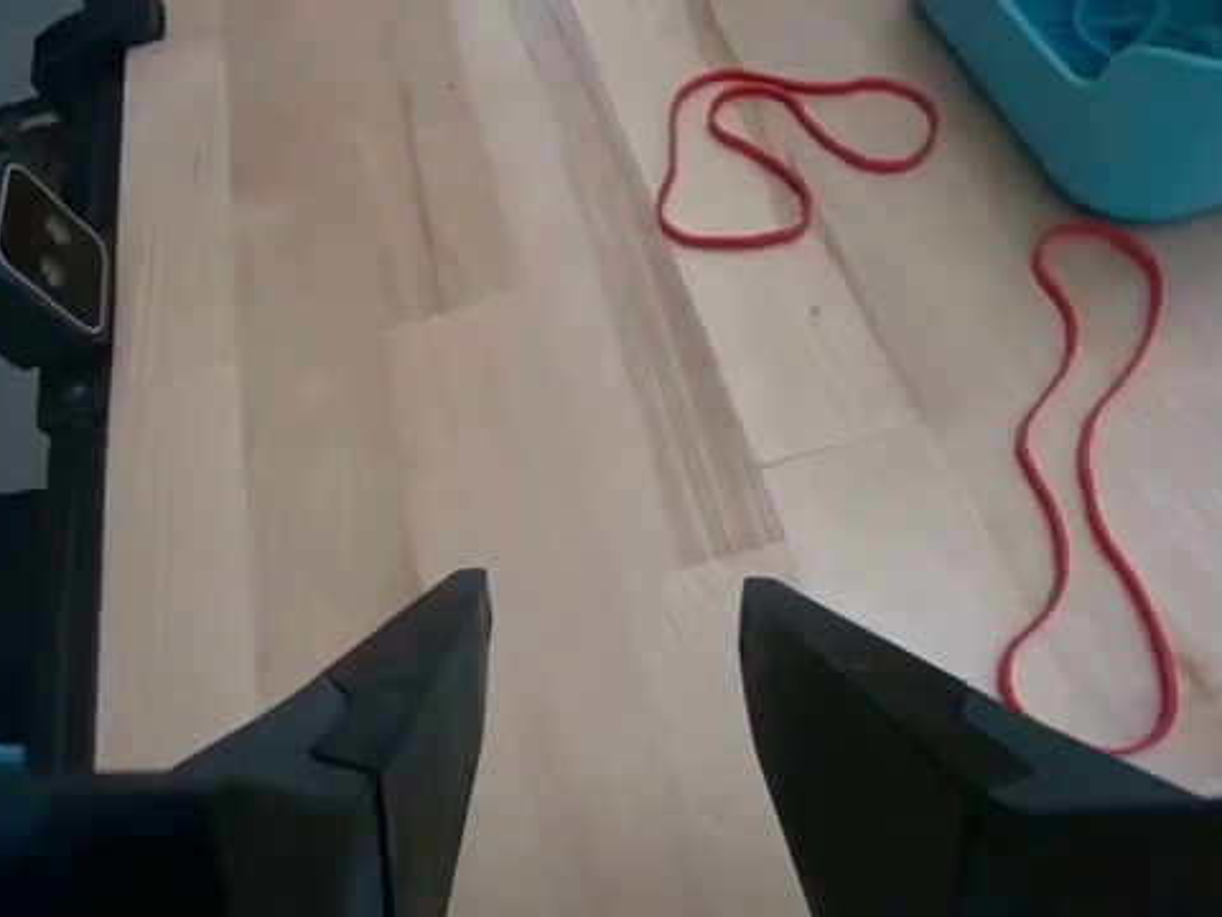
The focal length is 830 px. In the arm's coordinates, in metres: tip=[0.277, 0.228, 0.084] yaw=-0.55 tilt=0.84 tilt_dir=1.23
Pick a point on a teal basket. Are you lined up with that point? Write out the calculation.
Teal basket: at (1177, 100)
Spot straight below the gripper: (678, 721)
Error right in the picture ≈ 0.130 m
Error up in the picture ≈ 0.131 m
Picture right, in the arm's axes = (cos(yaw), sin(yaw)) = (cos(-0.55), sin(-0.55)) = (0.853, -0.523)
Picture up, in the arm's axes = (-sin(yaw), cos(yaw)) = (0.523, 0.853)
Move = error right × picture right + error up × picture up = 0.130 × (0.853, -0.523) + 0.131 × (0.523, 0.853) = (0.179, 0.044) m
New position = tip + move = (0.277, 0.228) + (0.179, 0.044) = (0.456, 0.272) m
Distance to move = √(0.179² + 0.044²) = 0.184 m
Lined up (within 0.02 m)? 0.184 ≥ 0.02, so no
